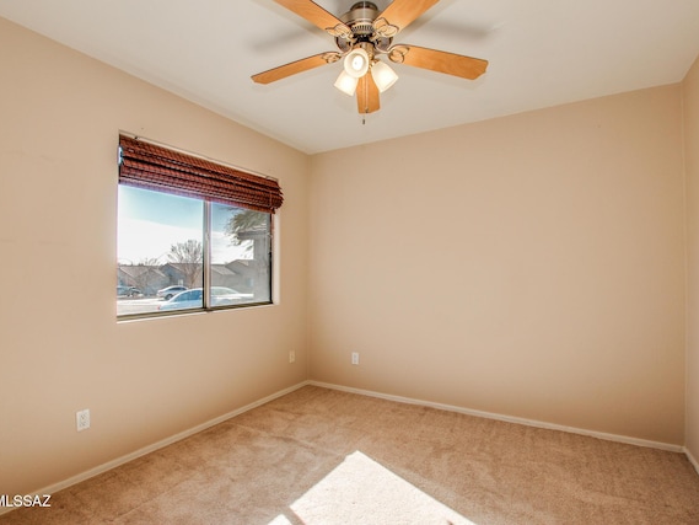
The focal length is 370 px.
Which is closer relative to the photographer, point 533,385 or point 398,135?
point 533,385

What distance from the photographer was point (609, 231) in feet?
9.13

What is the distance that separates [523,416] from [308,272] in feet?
7.84

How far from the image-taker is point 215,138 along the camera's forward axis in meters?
2.99

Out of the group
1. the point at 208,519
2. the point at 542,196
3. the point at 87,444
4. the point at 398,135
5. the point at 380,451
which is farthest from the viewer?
the point at 398,135

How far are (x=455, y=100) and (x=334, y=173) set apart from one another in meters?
1.49

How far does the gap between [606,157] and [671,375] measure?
157 cm

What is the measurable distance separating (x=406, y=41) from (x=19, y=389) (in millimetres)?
2803

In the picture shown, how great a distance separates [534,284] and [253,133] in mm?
2719

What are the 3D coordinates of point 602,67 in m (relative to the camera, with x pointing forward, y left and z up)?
(2.43, -1.60, 1.24)

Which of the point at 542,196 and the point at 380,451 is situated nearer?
the point at 380,451

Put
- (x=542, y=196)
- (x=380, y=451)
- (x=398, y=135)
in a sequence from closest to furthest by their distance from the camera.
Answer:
1. (x=380, y=451)
2. (x=542, y=196)
3. (x=398, y=135)

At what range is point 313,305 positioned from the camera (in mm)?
4059

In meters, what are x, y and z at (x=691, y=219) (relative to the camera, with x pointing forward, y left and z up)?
(2.50, -2.20, 0.28)

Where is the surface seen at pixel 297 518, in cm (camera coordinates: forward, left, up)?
(185, 26, -127)

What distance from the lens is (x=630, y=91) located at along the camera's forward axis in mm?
2737

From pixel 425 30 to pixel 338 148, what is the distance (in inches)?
77.1

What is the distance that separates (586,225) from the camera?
2.85 m

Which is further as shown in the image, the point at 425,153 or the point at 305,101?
the point at 425,153

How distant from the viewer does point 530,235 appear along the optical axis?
9.97ft

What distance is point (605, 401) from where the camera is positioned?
279 centimetres

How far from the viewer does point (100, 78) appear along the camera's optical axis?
2239mm

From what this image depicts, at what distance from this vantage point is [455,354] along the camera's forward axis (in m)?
3.31
